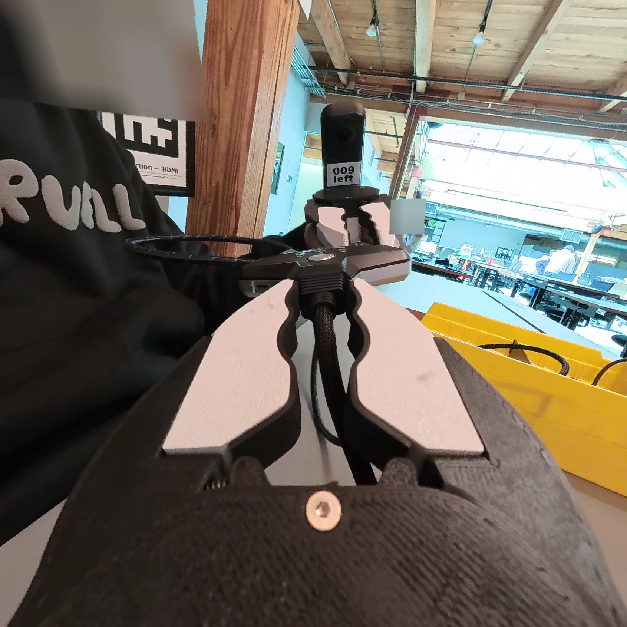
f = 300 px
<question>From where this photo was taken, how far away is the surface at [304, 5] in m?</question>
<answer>approximately 0.808m</answer>
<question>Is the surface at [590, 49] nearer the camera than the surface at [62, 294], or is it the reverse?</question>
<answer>the surface at [62, 294]</answer>
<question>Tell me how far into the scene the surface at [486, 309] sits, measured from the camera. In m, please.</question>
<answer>approximately 1.065m</answer>
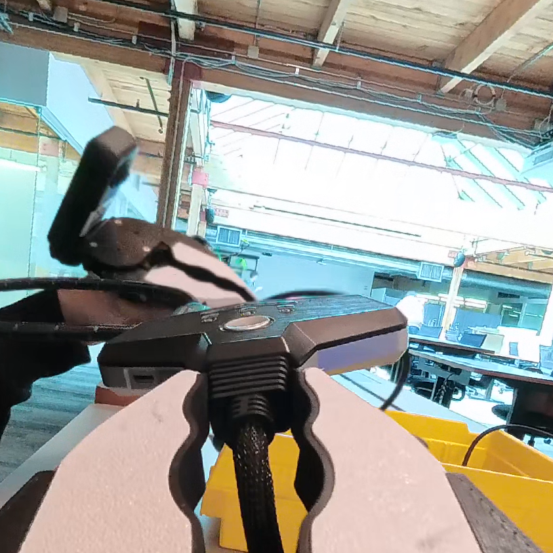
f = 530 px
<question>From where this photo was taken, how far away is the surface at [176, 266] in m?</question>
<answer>approximately 0.459m</answer>
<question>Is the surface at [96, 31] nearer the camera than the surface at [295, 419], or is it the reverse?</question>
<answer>the surface at [295, 419]</answer>
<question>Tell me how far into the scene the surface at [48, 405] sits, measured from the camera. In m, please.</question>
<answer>approximately 3.449m</answer>
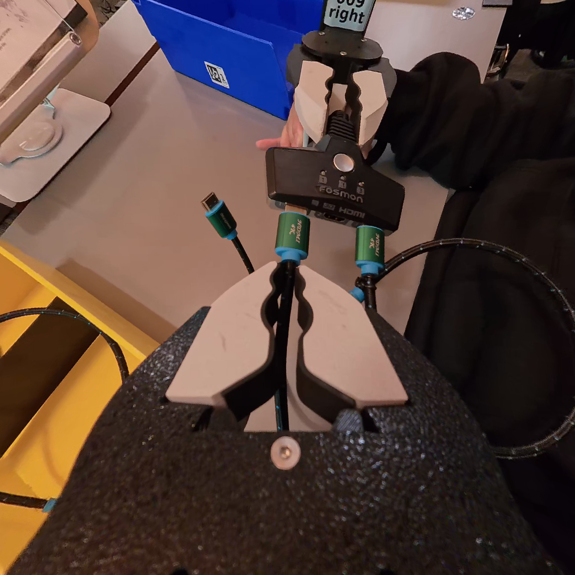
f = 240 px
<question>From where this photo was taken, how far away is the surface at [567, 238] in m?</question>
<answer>approximately 0.216m</answer>
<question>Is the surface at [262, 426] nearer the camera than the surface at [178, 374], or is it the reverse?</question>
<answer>the surface at [178, 374]</answer>
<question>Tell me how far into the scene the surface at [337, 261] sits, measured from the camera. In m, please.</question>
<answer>approximately 0.302m</answer>
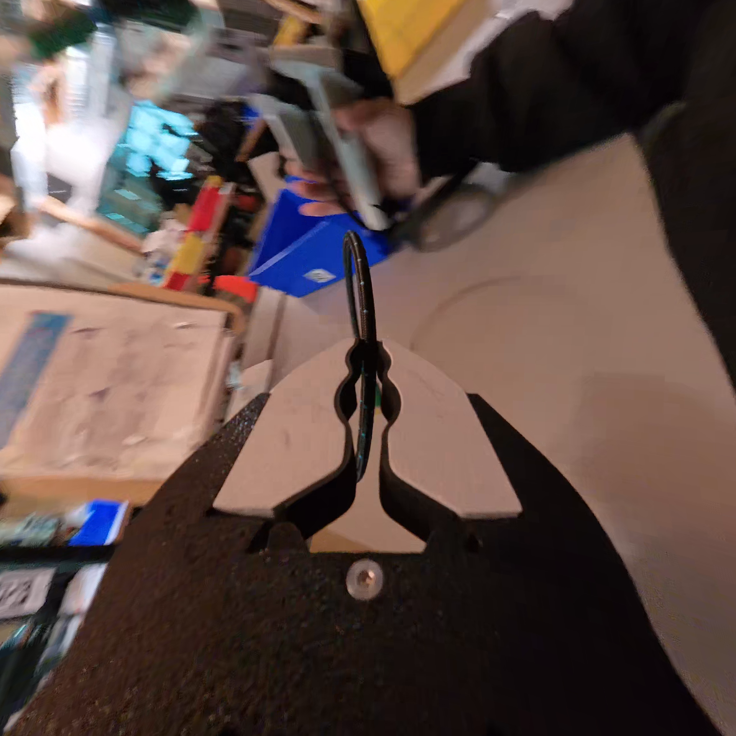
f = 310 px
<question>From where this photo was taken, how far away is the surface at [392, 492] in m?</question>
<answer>approximately 0.071m</answer>
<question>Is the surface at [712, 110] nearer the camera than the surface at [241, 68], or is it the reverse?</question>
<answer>the surface at [712, 110]</answer>
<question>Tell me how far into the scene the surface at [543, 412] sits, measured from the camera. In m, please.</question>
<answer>approximately 0.219m</answer>
